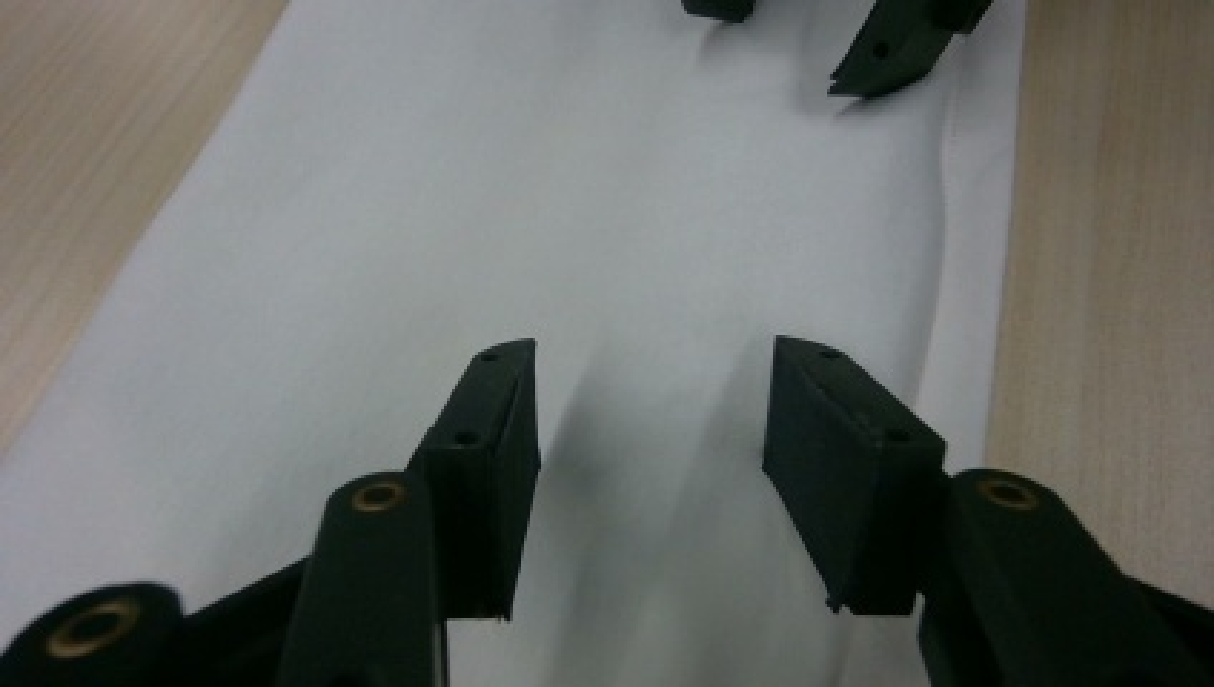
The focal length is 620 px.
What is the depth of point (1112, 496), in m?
0.098
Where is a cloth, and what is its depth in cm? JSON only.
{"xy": [574, 216], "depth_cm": 14.2}
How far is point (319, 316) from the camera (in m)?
0.138
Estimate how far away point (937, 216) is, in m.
0.123
